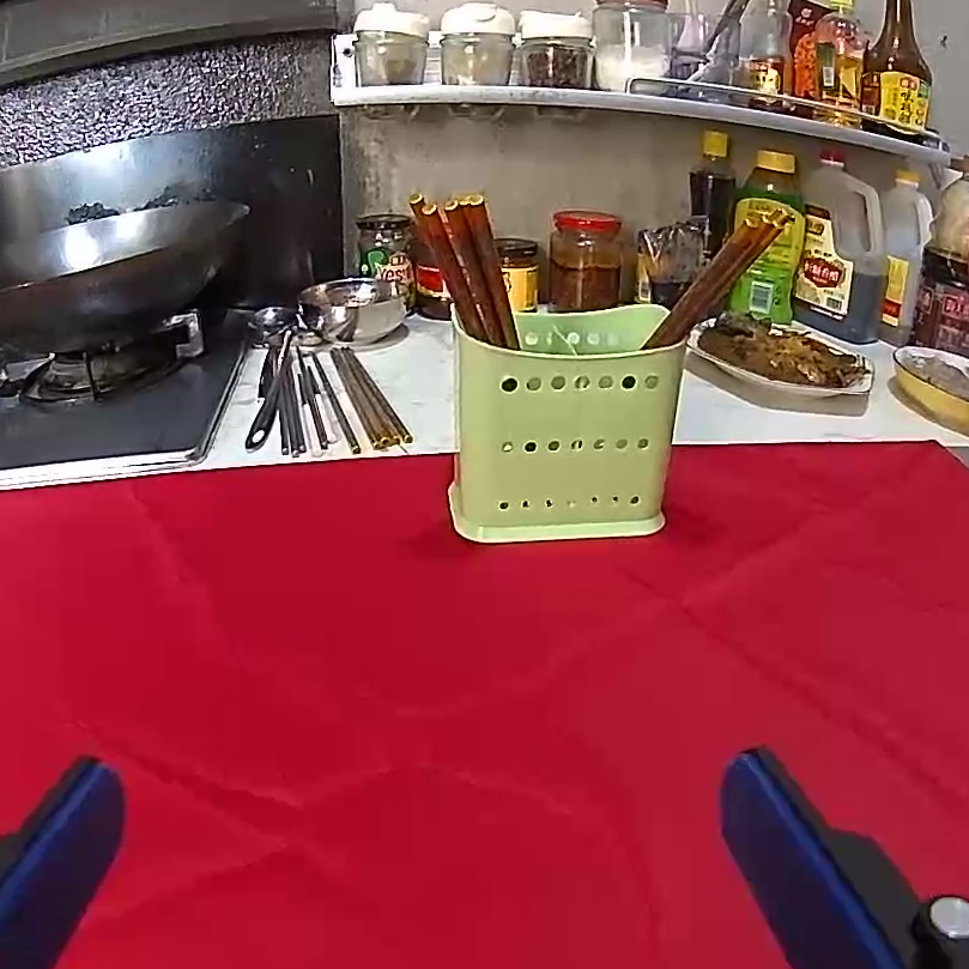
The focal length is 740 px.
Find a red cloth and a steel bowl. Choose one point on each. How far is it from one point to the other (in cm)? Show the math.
Red cloth: pixel (424, 956), depth ≈ 24.9 cm
Steel bowl: pixel (351, 313), depth ≈ 77.6 cm
Gap across the image ≈ 42.6 cm
Depth gap = 77.6 - 24.9 = 52.7 cm
Total distance = √(gap across the image² + depth gap²) = √(42.6² + 52.7²) = 67.8 cm
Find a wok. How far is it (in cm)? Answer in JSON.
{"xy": [78, 285], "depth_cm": 54.8}
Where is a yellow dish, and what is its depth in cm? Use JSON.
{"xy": [916, 367], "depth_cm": 66.6}
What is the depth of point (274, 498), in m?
0.517
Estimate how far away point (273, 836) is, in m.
0.295
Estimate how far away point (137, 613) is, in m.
0.416
